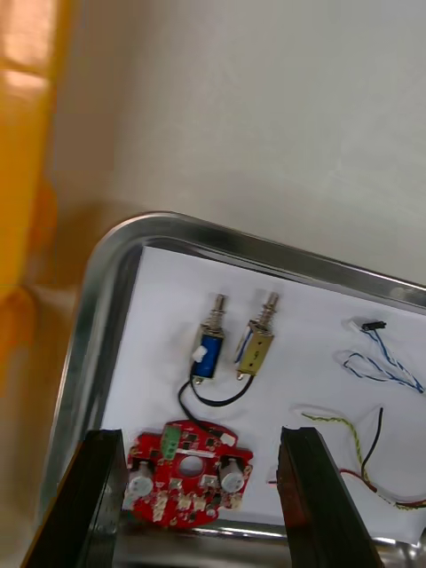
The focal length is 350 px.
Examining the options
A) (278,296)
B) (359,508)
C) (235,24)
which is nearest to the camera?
(235,24)

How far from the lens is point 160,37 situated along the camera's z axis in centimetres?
16.7

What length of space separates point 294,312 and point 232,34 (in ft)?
0.520

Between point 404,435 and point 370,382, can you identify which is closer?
point 370,382

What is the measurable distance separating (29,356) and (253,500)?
20.7 cm

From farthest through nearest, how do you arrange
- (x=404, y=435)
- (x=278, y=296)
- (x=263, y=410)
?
(x=404, y=435) → (x=263, y=410) → (x=278, y=296)

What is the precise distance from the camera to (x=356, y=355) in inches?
9.43

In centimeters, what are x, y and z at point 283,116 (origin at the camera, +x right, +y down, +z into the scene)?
(4.2, -8.5, 18.5)

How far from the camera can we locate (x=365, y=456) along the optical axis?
274 millimetres

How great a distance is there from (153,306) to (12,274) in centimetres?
9.2

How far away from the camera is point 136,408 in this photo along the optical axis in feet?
0.767

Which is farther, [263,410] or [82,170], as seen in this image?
[263,410]

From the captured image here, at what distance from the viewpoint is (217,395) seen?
0.780 ft

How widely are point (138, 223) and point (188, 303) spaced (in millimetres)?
67

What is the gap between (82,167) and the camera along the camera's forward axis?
0.597 ft

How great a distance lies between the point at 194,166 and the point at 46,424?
0.631ft

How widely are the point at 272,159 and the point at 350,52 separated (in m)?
0.065

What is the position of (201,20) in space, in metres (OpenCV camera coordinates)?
(-0.001, -0.123, 0.166)

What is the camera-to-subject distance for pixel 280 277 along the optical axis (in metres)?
0.214

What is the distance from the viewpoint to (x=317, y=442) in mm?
94

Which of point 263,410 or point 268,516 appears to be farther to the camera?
point 268,516

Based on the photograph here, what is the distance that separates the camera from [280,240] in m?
0.207

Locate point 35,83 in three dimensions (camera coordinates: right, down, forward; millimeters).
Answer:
(-54, -62, 111)
